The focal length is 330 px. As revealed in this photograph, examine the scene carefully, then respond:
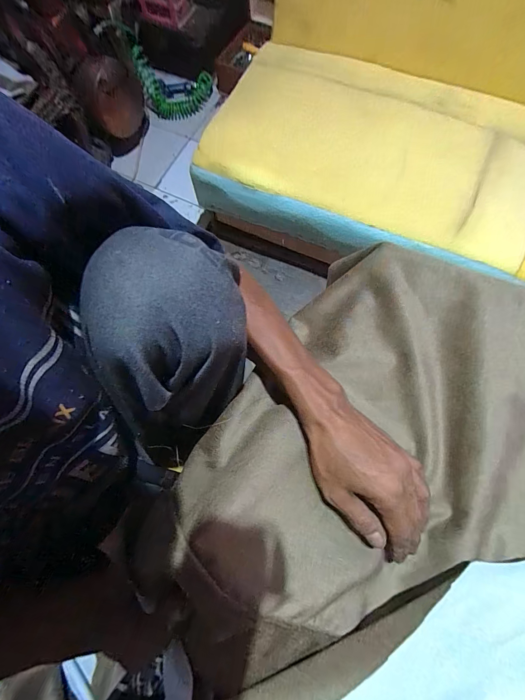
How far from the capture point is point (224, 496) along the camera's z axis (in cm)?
25.1

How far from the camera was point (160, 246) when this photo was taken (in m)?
0.220

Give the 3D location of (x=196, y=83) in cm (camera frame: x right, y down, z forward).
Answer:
(-27.4, -110.7, 136.5)

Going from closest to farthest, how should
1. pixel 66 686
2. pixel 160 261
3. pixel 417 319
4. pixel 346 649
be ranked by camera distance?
pixel 160 261, pixel 346 649, pixel 417 319, pixel 66 686

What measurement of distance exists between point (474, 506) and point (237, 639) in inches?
10.33

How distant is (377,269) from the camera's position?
0.431 m

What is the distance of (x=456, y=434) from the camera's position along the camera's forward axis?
36.4cm

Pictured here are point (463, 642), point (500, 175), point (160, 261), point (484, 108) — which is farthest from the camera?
point (484, 108)

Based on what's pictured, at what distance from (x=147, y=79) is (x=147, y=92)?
43 mm

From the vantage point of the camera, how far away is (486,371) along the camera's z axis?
381 mm

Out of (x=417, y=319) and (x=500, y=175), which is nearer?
(x=417, y=319)

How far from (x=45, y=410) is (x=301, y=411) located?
21.1 centimetres

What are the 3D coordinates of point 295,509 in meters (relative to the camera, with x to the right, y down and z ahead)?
(0.029, 0.142, 0.294)

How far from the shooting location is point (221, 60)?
1.335 metres

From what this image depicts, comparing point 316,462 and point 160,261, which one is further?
point 316,462

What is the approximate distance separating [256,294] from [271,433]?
0.463 feet

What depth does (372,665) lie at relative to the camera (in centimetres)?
24.0

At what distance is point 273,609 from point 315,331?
0.949 ft

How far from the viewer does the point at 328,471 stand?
0.298 meters

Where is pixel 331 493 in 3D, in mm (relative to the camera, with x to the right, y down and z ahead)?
(62, 130, 299)

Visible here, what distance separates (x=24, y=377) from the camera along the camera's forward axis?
0.719ft

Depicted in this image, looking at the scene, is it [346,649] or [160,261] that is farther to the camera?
[346,649]

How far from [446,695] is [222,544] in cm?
24.6
